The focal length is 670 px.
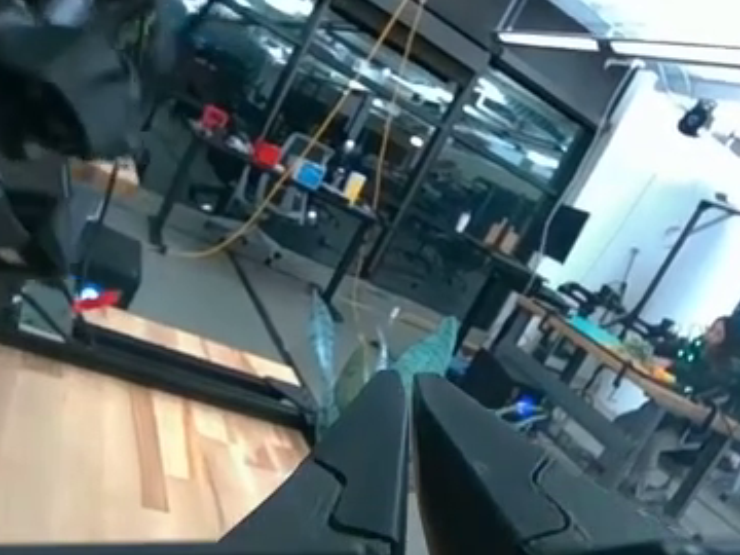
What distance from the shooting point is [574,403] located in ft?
11.058

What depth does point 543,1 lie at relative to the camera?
4872mm

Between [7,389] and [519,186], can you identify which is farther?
[519,186]

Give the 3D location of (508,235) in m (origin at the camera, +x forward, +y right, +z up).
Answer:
(4.451, 0.914, 0.279)

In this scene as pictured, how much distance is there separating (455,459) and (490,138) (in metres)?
5.153

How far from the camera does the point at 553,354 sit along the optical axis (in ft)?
12.488

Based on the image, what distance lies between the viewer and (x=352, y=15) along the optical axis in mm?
4626

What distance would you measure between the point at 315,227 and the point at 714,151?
9.688 feet

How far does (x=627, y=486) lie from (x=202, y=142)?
10.441 ft

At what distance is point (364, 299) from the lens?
486.4cm

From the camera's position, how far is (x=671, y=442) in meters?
3.319

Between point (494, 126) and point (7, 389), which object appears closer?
point (7, 389)

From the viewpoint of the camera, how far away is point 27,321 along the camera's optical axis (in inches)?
25.45

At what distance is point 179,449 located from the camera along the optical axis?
0.620m

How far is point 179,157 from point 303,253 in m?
1.056

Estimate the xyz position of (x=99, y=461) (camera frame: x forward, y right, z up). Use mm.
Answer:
(541, -221, -150)

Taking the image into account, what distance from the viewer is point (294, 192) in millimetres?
4313

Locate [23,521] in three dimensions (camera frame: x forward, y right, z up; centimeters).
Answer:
(44.2, -23.3, -16.3)

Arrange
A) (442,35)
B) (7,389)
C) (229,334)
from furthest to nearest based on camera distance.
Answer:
1. (442,35)
2. (229,334)
3. (7,389)

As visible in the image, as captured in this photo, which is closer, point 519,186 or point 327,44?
point 327,44

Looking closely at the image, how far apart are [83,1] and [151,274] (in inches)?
127.30

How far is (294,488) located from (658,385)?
130.32 inches

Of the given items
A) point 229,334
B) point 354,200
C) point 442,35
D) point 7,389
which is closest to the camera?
point 7,389
